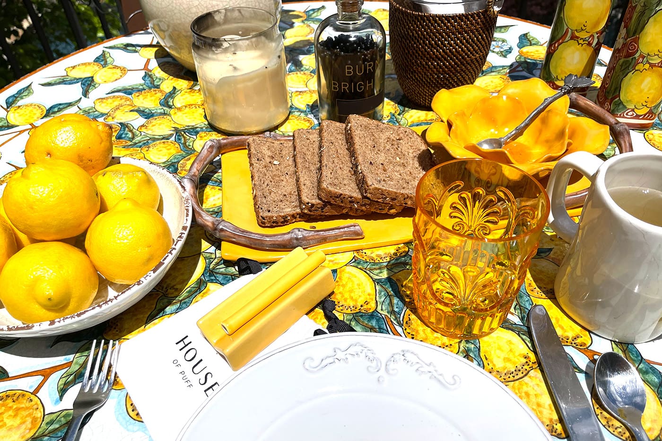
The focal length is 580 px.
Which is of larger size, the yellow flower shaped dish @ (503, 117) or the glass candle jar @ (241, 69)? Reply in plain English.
The yellow flower shaped dish, in real size.
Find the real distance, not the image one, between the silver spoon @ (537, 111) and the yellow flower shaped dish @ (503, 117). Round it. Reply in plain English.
Just about 3 centimetres.
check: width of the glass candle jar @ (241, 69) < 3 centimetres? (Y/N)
N.
